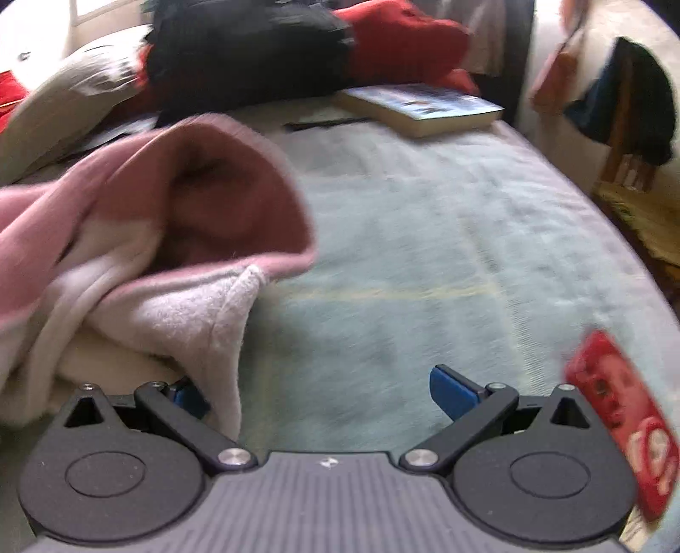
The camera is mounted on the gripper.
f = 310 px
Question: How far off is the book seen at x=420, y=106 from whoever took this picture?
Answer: ~0.418m

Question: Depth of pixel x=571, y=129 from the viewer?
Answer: ~1.068m

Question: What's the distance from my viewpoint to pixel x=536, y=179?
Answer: ~0.345m

